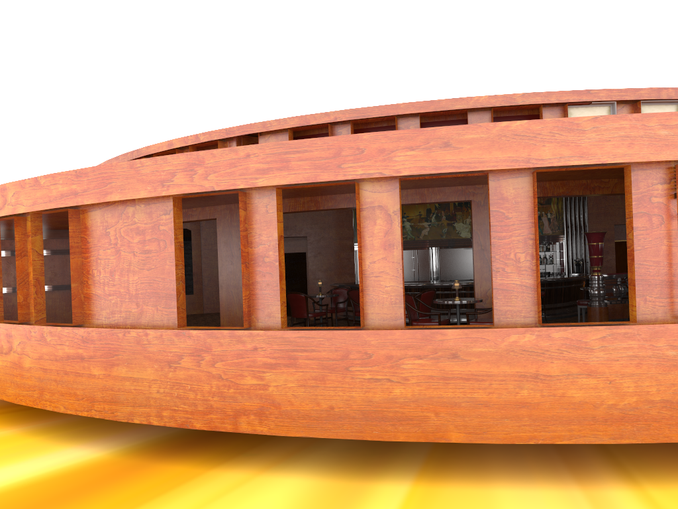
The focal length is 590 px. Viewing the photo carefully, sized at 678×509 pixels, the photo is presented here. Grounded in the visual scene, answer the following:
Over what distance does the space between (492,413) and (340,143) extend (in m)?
2.92

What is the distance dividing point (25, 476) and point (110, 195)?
125 inches

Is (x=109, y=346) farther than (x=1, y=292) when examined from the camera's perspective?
No

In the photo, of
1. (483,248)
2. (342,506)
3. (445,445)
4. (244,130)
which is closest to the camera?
(342,506)

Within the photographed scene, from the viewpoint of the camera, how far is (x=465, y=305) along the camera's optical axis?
48.0 feet

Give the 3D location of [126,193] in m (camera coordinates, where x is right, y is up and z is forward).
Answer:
(-2.40, 0.78, 6.64)

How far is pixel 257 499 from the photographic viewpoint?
215 inches

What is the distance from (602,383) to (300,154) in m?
3.55

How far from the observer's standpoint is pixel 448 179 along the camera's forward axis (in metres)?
7.39

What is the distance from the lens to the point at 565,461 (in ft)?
20.1

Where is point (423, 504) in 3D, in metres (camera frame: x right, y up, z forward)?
(0.75, -2.14, 5.21)

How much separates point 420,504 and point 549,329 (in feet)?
6.41

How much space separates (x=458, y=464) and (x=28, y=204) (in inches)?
243

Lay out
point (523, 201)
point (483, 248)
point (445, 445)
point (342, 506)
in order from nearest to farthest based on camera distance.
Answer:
1. point (342, 506)
2. point (523, 201)
3. point (445, 445)
4. point (483, 248)

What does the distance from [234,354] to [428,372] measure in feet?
6.63

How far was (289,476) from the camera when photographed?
19.7 feet

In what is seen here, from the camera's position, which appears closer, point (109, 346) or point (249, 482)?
point (249, 482)

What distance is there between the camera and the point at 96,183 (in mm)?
6860

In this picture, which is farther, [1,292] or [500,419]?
[1,292]

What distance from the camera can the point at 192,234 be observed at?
52.5 ft

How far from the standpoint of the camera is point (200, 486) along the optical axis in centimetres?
582

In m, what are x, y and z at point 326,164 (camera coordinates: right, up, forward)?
(-0.12, 0.97, 5.76)

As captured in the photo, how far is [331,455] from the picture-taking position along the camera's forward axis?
661 centimetres
